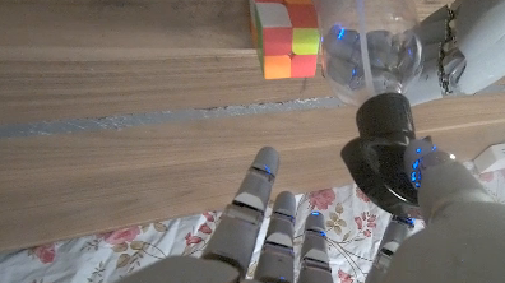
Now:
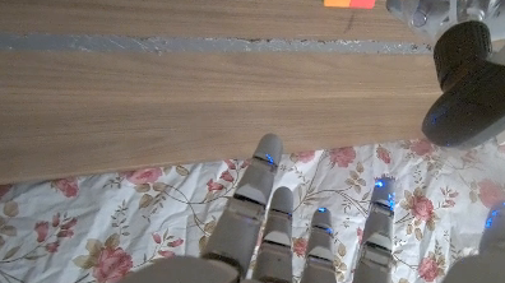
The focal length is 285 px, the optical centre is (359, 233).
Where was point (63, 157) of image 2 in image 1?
[37, 227]
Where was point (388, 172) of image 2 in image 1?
[368, 211]
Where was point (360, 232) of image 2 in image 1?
[341, 274]
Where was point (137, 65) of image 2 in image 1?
[98, 141]
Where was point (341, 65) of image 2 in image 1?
[303, 120]
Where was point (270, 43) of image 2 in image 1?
[228, 109]
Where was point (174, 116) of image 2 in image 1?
[143, 180]
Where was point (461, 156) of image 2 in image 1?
hidden
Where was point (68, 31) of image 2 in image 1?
[25, 119]
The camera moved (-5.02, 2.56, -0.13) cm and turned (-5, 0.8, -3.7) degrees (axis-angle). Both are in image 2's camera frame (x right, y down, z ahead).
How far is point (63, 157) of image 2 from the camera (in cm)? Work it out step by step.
Same point in image 1: (37, 227)
Lens distortion: small, but non-square pixels can throw off triangulation
Depth by eye ≈ 40.7 cm
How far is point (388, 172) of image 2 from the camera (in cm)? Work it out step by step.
Same point in image 1: (368, 211)
Lens distortion: small, but non-square pixels can throw off triangulation
Depth by eye ≈ 64.8 cm
